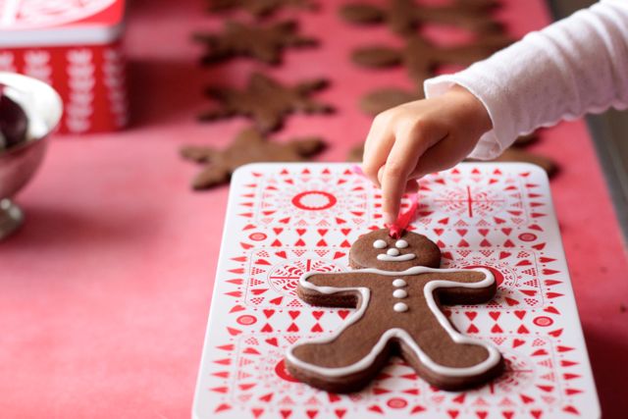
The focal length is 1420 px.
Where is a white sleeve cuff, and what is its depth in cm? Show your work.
Location: (489, 102)
Opposite edges: (451, 75), (507, 146)
Apparent span = sqrt((507 - 451)^2 + (146 - 75)^2) = 90 px
Actual span ≈ 5.2 cm
Distance from the camera = focal length * actual span / apparent span = 1420 * 5.2 / 90 = 82.0 cm
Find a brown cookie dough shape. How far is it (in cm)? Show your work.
Location: (395, 318)
Opposite edges: (287, 349), (494, 294)
Apparent span = sqrt((494 - 287)^2 + (349 - 294)^2) = 214 px
Actual span ≈ 10.9 cm
Distance from the camera = focal length * actual span / apparent span = 1420 * 10.9 / 214 = 72.3 cm
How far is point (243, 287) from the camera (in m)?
0.759
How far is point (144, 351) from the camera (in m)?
0.879
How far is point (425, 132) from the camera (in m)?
0.776
